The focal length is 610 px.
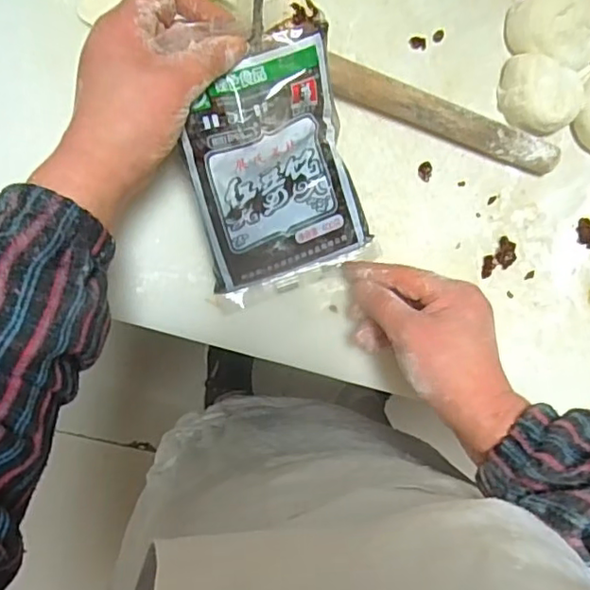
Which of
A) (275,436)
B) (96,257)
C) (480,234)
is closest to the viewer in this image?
(96,257)

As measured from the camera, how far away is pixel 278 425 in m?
0.58

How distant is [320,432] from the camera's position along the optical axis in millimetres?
555

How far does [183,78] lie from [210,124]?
0.117ft

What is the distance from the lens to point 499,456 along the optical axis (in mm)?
328

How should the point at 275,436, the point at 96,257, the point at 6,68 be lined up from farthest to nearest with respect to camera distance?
the point at 275,436, the point at 6,68, the point at 96,257

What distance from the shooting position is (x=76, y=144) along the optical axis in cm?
30.4

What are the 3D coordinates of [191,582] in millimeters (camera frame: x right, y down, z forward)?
(-35, 96, 201)

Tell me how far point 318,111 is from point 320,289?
4.86 inches

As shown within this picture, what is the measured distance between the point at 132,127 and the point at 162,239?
0.12 metres

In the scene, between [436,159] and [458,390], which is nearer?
[458,390]

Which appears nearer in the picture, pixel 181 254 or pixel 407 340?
pixel 407 340

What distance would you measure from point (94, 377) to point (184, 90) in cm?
94.2

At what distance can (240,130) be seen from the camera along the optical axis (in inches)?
14.02

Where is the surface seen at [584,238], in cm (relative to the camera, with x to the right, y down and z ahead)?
(21.3, -4.1, 44.8)

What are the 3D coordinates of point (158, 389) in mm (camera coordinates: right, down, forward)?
(-276, 190, 1216)

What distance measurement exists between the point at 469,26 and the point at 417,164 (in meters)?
0.10

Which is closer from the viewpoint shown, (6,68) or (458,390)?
(458,390)

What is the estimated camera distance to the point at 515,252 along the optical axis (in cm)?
44.9

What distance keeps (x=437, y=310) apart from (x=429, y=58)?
18.4cm

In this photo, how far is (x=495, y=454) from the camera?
0.33 metres

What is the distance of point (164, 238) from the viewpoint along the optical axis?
41.5 centimetres

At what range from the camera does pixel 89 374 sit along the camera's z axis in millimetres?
1149
